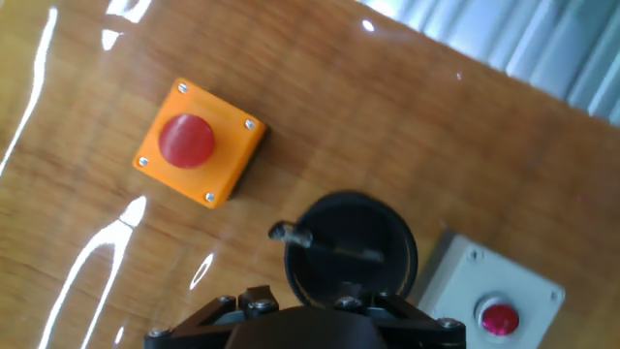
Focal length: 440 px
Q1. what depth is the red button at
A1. 30.8 cm

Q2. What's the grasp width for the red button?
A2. 3.9 cm

